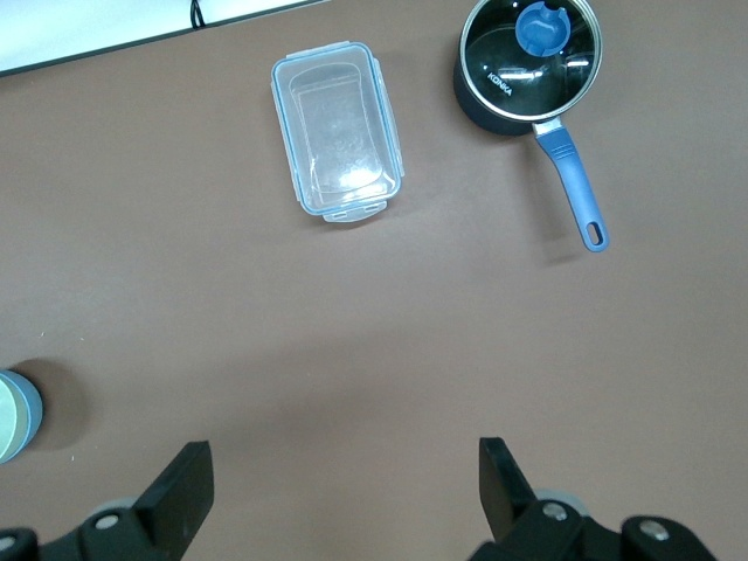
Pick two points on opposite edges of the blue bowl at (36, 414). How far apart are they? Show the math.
Physical size ≈ 10.0 cm
Edge pixels: (21, 375), (21, 450)
Size in pixels = 450 − 375 = 75 px
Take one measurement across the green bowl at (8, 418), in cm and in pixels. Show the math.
Physical size ≈ 10.0 cm
Edge pixels: (21, 375), (21, 450)
Size in pixels = 450 − 375 = 75 px
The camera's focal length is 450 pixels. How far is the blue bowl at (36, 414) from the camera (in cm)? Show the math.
Distance = focal length × physical size ÷ size in pixels = 450 × 10.0 ÷ 75 = 60.0 cm
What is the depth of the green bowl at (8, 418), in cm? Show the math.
Distance = focal length × physical size ÷ size in pixels = 450 × 10.0 ÷ 75 = 60.0 cm
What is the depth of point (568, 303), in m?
0.63
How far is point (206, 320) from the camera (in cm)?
64.9
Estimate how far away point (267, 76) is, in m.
0.63
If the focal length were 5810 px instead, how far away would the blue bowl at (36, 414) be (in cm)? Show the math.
Distance = focal length × physical size ÷ size in pixels = 5810 × 10.0 ÷ 75 = 774.7 cm
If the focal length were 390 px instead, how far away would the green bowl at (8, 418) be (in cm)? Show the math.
Distance = focal length × physical size ÷ size in pixels = 390 × 10.0 ÷ 75 = 52.0 cm
